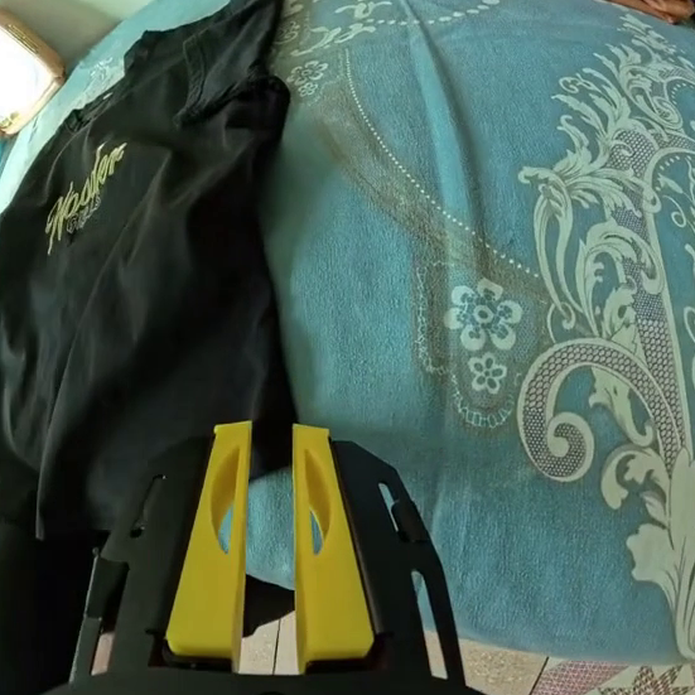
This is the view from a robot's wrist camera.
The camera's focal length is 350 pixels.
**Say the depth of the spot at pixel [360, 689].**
About 37 mm.

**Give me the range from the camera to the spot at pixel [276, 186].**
Its depth is about 222 mm.

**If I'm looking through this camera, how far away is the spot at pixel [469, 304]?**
Maybe 165 mm.

